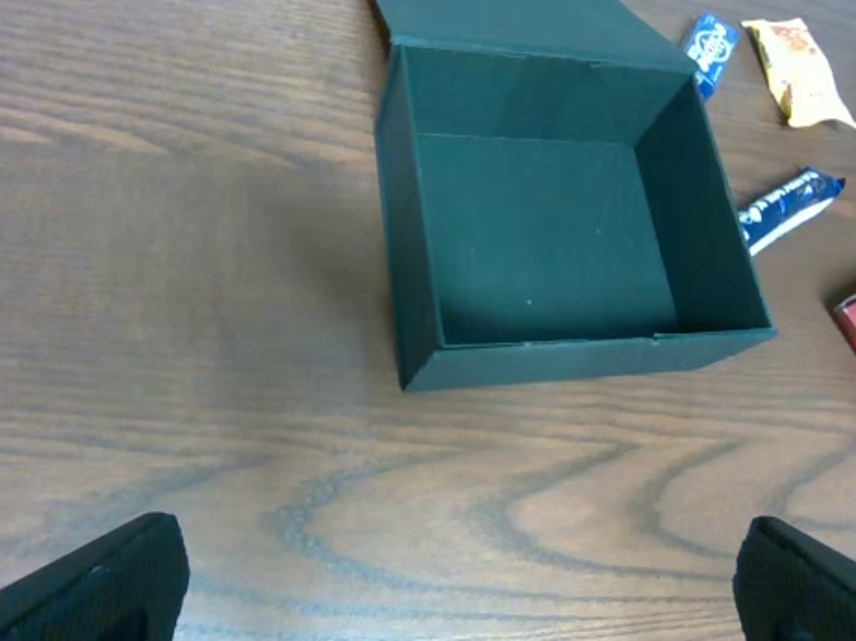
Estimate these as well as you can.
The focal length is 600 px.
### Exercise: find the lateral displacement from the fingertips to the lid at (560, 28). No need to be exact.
Estimate: 7 cm to the right.

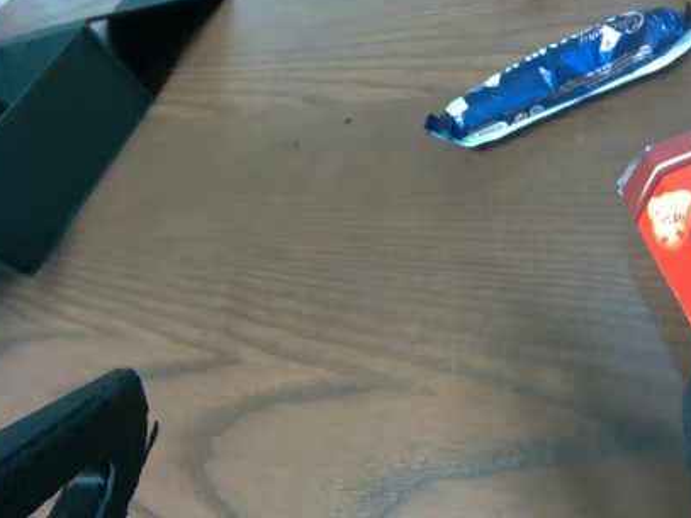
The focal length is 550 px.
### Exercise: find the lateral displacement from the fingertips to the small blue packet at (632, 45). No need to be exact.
Estimate: 11 cm to the right.

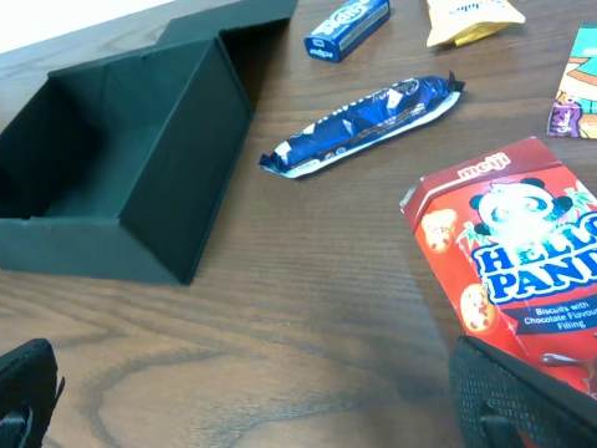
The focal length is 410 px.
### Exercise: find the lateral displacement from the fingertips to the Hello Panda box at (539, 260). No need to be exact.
Estimate: 12 cm to the right.

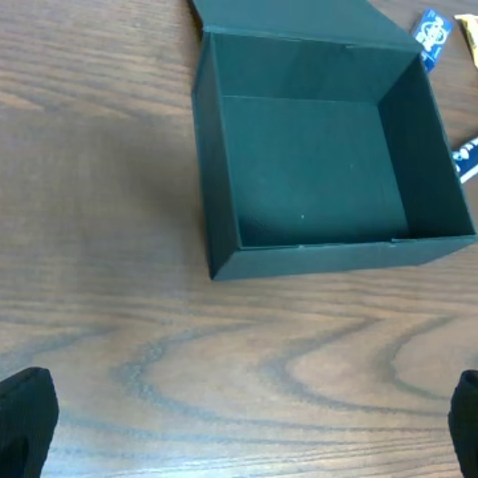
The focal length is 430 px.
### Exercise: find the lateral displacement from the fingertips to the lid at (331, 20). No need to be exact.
Estimate: 7 cm to the right.

